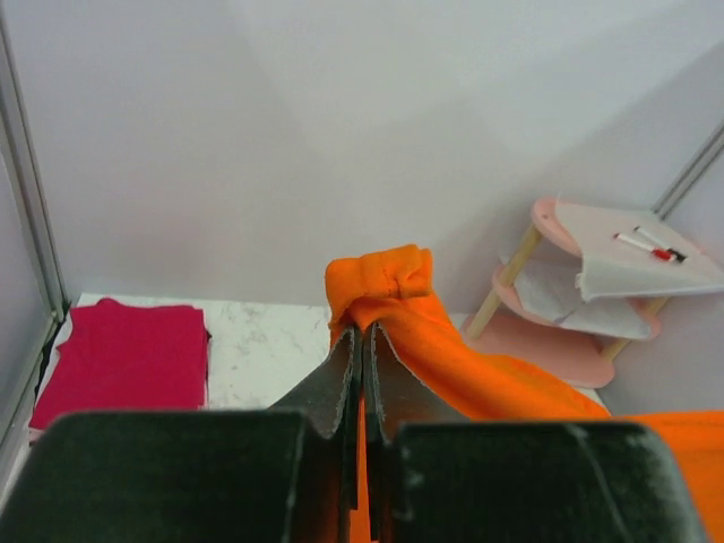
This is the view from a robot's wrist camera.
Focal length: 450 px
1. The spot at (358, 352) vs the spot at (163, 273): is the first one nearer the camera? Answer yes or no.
Yes.
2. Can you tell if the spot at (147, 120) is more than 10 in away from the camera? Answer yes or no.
Yes.
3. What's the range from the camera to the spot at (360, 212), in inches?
33.2
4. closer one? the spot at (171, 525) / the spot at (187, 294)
spot at (171, 525)
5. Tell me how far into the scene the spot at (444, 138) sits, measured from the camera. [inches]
30.3
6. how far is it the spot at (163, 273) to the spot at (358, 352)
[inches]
33.0
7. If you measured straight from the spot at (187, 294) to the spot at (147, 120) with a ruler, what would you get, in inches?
14.5
